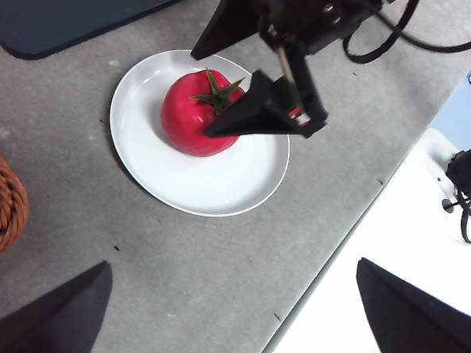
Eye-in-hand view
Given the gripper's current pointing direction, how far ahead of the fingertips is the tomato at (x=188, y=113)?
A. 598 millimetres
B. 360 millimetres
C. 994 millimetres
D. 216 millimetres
D
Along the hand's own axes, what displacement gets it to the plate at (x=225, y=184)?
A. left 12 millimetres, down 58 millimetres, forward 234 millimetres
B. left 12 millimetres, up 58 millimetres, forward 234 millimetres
A
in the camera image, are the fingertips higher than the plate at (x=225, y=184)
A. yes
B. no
B
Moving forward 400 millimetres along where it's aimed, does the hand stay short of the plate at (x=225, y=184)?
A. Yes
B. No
B
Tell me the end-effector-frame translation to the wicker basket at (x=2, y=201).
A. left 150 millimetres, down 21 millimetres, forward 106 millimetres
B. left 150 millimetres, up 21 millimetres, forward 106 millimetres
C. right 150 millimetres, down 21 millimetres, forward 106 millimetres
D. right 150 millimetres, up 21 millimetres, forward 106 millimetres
A
